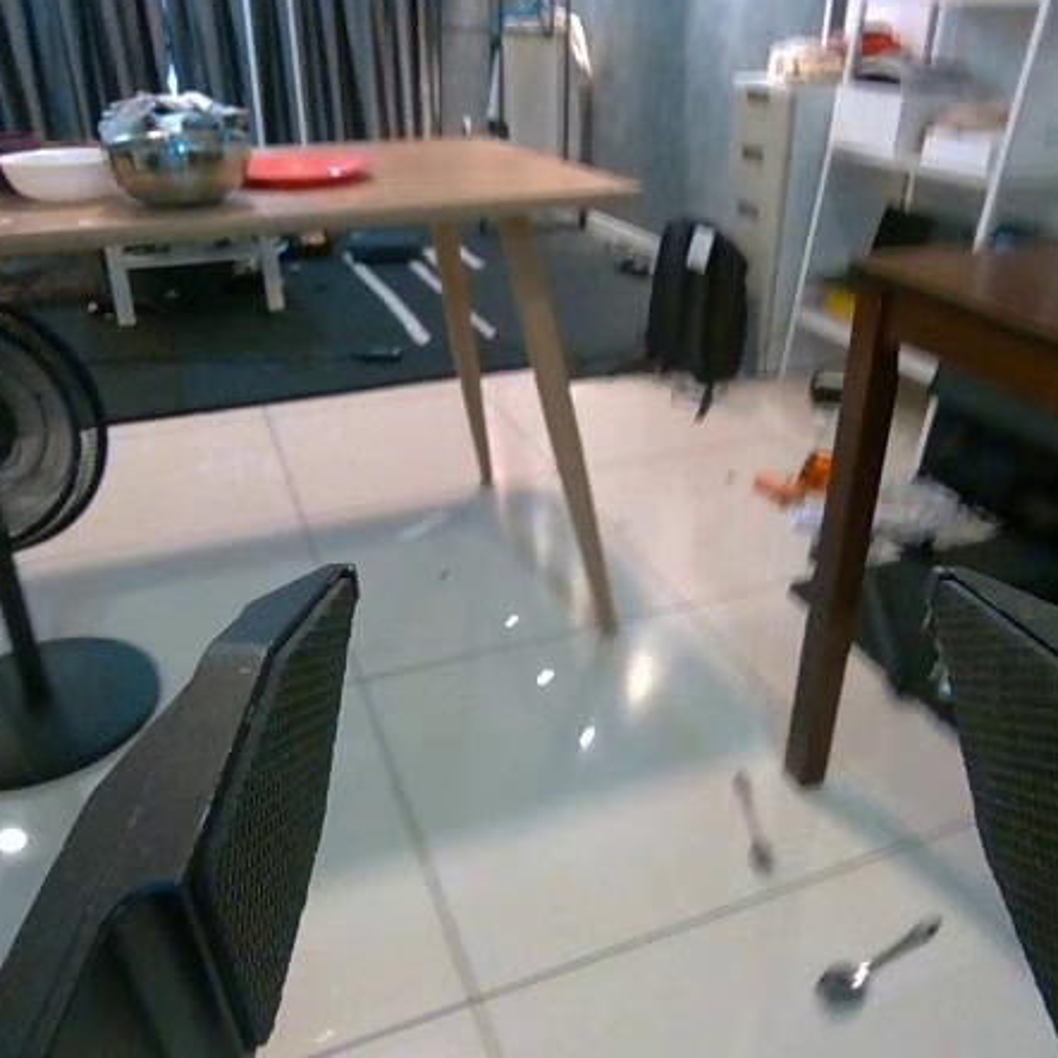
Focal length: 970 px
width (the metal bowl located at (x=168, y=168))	7.6 centimeters.
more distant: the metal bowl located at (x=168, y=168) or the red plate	The red plate.
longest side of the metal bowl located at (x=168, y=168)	14.1 centimeters.
